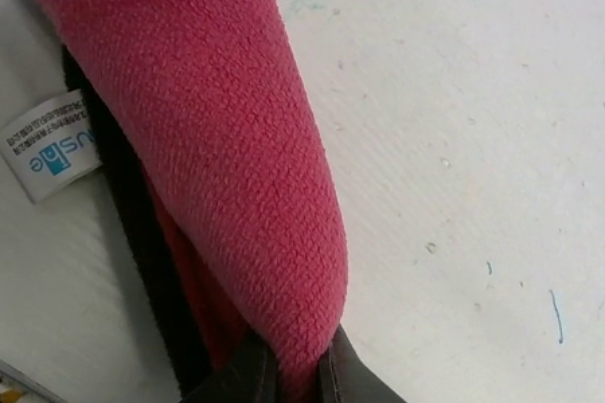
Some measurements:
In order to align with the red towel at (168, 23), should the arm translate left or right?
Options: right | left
left
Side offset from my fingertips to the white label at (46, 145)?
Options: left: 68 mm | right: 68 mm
left: 68 mm
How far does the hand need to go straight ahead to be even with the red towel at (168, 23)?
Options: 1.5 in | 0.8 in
1.5 in
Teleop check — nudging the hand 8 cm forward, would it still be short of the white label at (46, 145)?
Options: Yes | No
No
